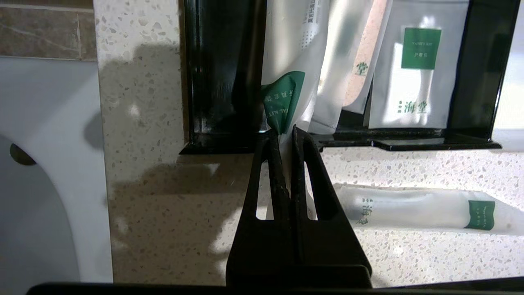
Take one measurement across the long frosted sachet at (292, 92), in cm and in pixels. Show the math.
Actual span ≈ 3.1 cm
Edge pixels: (260, 90), (316, 94)
Span in the image = √((316 - 260)² + (94 - 90)²) = 56 px
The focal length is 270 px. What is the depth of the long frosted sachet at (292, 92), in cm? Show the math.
Depth = focal length · actual span / span in the image = 270 · 3.1 / 56 = 14.9 cm
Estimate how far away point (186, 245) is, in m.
0.216
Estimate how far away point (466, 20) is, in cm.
19.2
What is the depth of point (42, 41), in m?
0.405
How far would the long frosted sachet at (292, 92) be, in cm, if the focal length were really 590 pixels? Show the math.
Depth = focal length · actual span / span in the image = 590 · 3.1 / 56 = 32.7 cm
